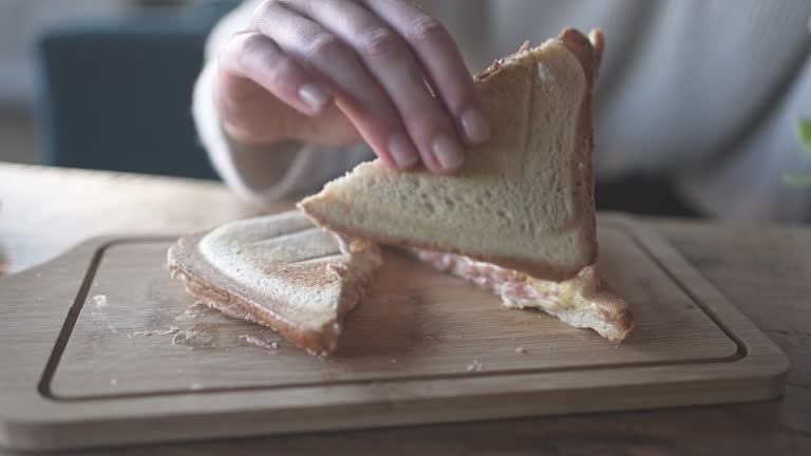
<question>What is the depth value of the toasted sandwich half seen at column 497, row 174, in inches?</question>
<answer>14.6 inches</answer>
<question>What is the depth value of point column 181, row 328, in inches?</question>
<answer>14.7 inches</answer>
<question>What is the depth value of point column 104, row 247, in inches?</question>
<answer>17.2 inches</answer>
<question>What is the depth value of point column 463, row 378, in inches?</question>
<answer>13.5 inches</answer>
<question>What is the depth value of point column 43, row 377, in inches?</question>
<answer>13.4 inches</answer>
